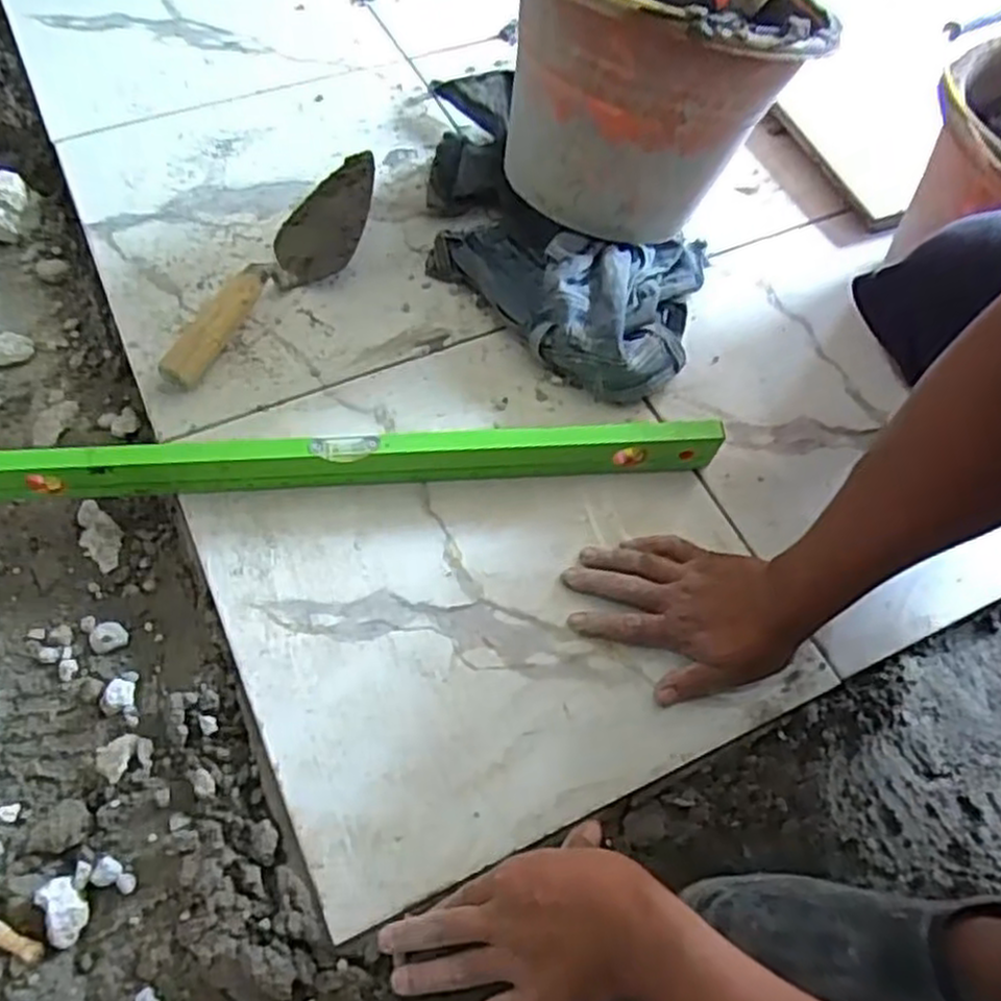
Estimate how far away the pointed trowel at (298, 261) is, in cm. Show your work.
Opposite edges: (374, 161), (167, 382)
Actual size ≈ 27.1 cm
Size in the image = √((374 − 167)² + (382 − 161)²) = 303 px
Focal length ≈ 790 px
Depth = focal length × actual size / size in the image = 790 × 27.1 / 303 = 70.7 cm
